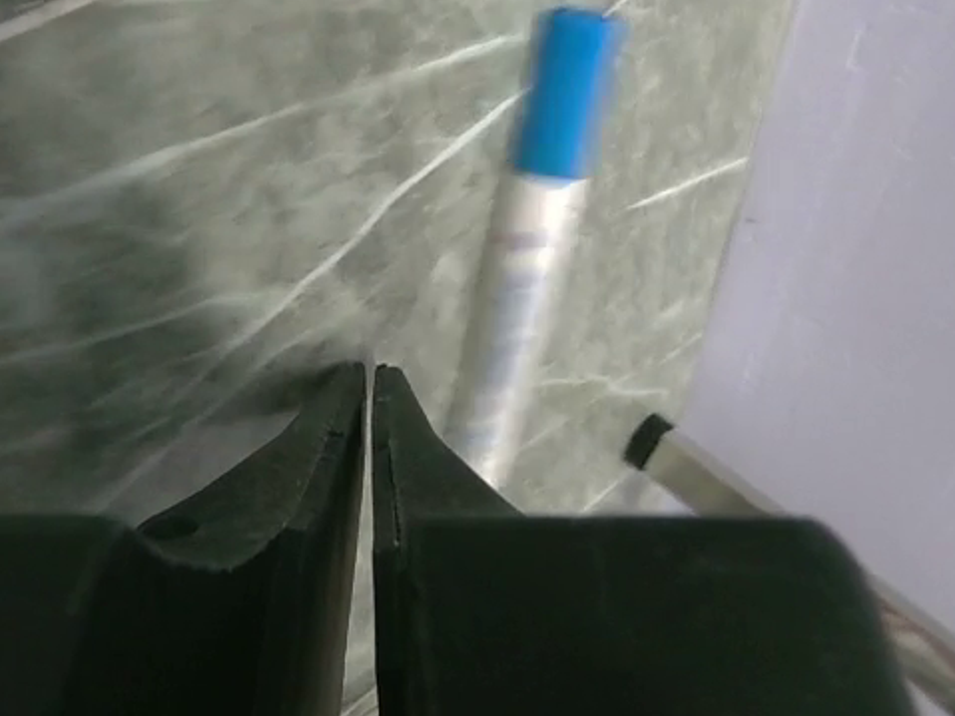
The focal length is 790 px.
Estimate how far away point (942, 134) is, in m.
0.244
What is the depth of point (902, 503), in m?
0.331
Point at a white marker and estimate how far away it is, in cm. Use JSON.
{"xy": [509, 318], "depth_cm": 18.2}
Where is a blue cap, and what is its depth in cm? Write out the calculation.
Position in the image: (563, 94)
Edge pixels: (546, 176), (583, 11)
Apparent size = sqrt((583 - 546)**2 + (176 - 11)**2) = 169 px
Physical size ~ 3.2 cm
Distance from the camera = focal length * physical size / apparent size = 790 * 3.2 / 169 = 15.0 cm
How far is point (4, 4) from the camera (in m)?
0.078
